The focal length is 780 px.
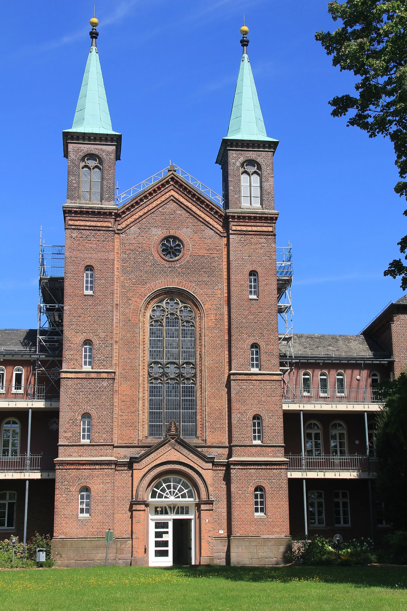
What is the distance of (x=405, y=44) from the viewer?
23.8 m

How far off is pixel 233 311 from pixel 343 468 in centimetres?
923

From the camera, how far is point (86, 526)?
107 ft

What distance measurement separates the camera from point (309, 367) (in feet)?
136

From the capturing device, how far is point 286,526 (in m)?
33.8

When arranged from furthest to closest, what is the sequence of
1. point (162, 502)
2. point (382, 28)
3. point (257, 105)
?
point (257, 105), point (162, 502), point (382, 28)

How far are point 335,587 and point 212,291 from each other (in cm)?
1612

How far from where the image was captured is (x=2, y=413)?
38.7 m

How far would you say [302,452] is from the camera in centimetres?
3703

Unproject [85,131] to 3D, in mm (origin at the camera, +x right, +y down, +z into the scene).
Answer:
(-5679, -8373, 37625)

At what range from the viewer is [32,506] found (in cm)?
3706

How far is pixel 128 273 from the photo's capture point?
36.4 m

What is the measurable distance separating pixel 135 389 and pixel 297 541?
32.0 ft

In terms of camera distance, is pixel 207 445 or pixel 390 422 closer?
pixel 390 422

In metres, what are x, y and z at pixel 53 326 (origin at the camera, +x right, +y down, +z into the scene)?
(-7.96, 1.10, 41.44)

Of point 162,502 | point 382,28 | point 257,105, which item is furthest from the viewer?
point 257,105

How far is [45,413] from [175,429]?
8030 mm

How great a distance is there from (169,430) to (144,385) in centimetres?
258

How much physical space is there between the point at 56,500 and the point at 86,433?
3.07m

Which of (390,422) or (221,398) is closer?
(390,422)

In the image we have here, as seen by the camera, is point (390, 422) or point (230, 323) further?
point (230, 323)

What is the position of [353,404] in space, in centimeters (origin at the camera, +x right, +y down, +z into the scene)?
(748, 493, 3912)

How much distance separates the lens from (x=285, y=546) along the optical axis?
33.3 meters
